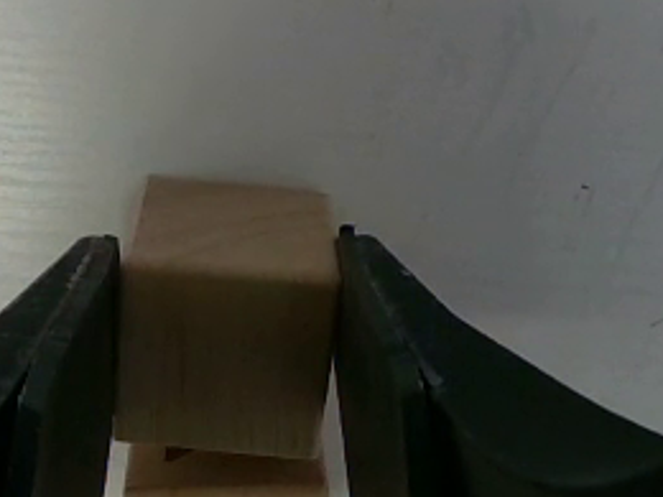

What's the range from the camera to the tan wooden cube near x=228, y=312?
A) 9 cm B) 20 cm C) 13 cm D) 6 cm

C) 13 cm

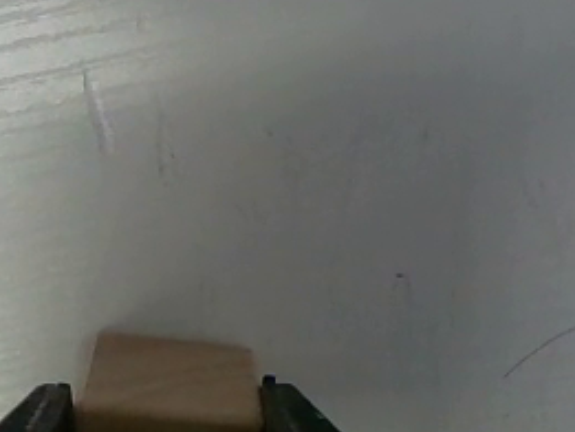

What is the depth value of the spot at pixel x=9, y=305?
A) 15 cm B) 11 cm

A) 15 cm

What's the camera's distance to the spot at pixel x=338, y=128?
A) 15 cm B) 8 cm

A) 15 cm

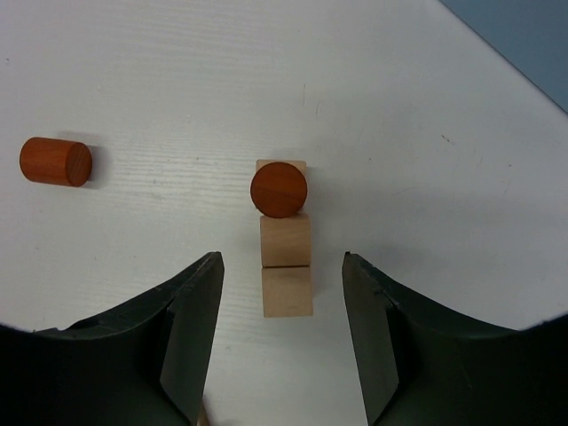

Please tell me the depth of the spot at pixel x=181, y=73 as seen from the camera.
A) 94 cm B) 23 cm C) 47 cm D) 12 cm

B) 23 cm

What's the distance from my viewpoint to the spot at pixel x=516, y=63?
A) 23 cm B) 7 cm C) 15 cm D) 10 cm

A) 23 cm

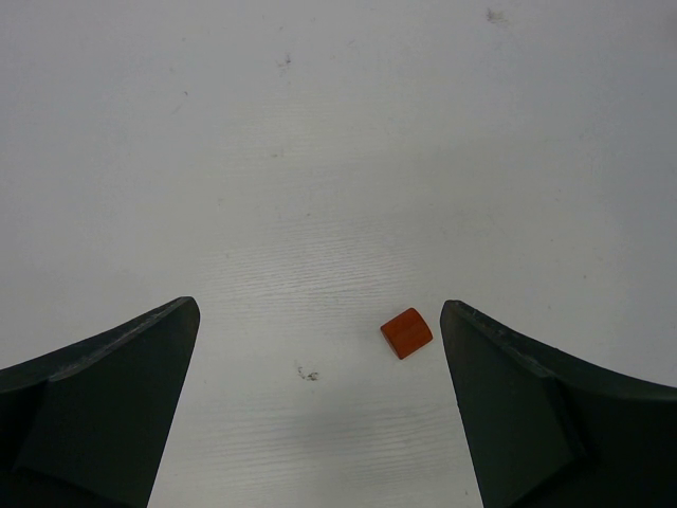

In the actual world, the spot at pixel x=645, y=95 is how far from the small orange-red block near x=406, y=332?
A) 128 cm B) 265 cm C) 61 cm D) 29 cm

D) 29 cm

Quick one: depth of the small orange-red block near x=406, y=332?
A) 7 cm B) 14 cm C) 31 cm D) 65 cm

C) 31 cm

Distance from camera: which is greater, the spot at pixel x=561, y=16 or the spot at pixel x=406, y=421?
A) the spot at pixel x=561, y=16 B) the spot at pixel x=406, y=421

A) the spot at pixel x=561, y=16

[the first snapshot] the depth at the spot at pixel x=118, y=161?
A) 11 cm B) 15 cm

B) 15 cm

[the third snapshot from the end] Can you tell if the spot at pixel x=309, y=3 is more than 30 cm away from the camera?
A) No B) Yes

A) No

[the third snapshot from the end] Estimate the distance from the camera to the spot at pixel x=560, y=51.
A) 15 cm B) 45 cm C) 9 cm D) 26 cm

A) 15 cm

